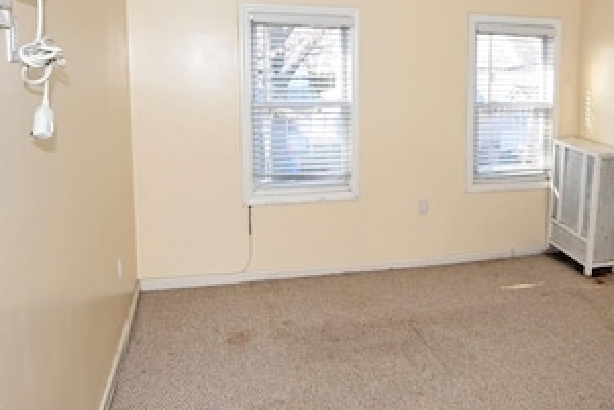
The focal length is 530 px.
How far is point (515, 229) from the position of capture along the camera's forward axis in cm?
429

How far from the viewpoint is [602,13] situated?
3639mm

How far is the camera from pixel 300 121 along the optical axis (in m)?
3.95

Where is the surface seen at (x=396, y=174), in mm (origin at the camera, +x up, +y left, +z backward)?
(248, -718, -4081)

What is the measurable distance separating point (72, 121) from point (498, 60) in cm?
310

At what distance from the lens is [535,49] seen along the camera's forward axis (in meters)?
3.99

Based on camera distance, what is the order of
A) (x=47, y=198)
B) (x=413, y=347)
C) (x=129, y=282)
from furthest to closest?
(x=129, y=282) > (x=413, y=347) > (x=47, y=198)

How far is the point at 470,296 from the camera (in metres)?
3.67

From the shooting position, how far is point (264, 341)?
3307 mm

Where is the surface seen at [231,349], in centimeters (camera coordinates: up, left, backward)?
(-76, 37, -324)

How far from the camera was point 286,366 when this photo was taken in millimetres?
3033

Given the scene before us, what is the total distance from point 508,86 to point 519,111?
0.75 ft

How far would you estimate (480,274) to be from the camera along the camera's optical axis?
404cm

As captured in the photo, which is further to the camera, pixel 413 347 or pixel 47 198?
pixel 413 347

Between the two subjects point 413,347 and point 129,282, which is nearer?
point 413,347

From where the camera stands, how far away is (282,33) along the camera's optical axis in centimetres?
377

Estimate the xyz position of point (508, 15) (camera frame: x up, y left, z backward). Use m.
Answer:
(1.50, -1.61, -3.84)

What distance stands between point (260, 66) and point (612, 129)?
8.91ft

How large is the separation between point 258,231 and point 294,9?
1621mm

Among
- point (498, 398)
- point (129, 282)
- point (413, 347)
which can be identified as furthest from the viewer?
point (129, 282)

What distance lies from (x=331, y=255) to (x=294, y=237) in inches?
12.5

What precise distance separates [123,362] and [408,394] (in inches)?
59.6
